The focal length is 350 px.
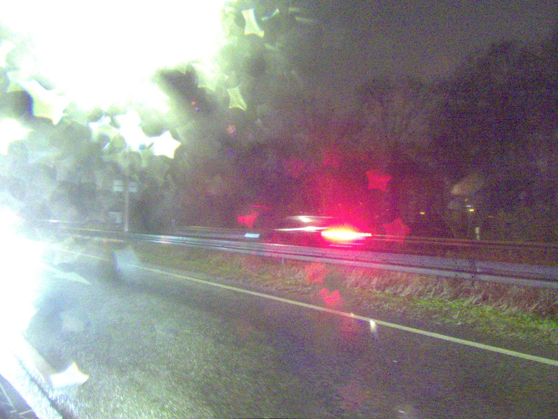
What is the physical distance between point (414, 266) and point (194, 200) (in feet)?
112

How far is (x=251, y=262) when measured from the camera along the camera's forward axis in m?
8.77

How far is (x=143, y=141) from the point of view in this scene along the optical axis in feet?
163

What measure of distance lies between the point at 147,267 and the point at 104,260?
248 centimetres

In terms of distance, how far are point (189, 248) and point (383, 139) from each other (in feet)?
117

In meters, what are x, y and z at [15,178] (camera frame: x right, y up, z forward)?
(-26.89, 3.06, 35.15)

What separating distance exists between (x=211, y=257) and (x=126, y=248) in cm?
551

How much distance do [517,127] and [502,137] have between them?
1911mm

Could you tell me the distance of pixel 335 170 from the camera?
2870 cm

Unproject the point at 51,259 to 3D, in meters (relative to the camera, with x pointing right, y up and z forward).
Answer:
(-7.38, -1.57, 11.17)

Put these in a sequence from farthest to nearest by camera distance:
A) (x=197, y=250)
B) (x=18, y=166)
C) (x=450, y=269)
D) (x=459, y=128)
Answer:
1. (x=18, y=166)
2. (x=459, y=128)
3. (x=197, y=250)
4. (x=450, y=269)

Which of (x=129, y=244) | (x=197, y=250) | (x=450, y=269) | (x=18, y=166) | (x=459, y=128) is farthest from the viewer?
(x=18, y=166)

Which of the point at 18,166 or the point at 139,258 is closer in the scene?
the point at 139,258

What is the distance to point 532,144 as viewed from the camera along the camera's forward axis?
2292cm

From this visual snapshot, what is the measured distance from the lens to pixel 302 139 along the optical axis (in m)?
24.2

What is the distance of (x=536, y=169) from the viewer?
82.6 ft

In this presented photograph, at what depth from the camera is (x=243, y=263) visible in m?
8.68

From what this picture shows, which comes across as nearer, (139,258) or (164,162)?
(139,258)

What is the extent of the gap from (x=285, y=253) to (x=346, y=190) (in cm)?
1700

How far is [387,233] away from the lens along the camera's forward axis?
9.80 m

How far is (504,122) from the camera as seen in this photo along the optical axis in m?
26.9

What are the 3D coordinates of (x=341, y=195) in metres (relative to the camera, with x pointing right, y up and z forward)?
(4.39, 0.99, 24.31)

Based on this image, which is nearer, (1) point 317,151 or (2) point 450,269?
(2) point 450,269
